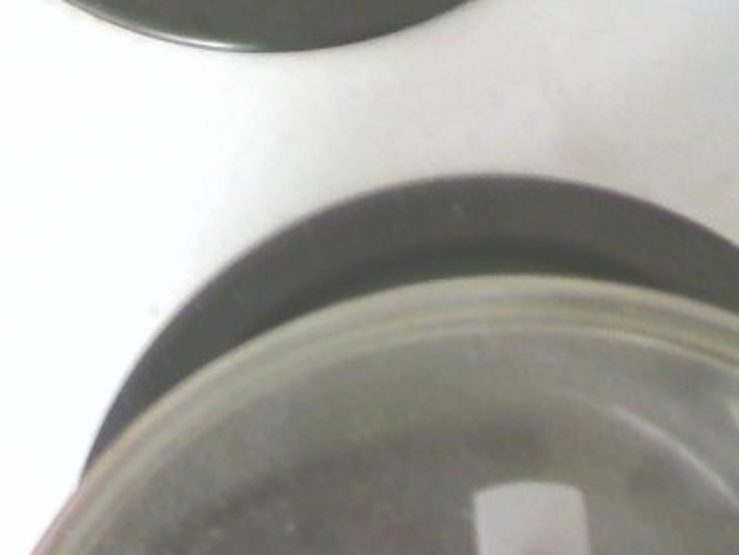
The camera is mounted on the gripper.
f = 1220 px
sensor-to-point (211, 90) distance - 0.267m
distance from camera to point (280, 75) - 0.268m
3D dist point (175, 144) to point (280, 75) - 0.027m
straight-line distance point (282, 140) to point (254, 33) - 0.023m
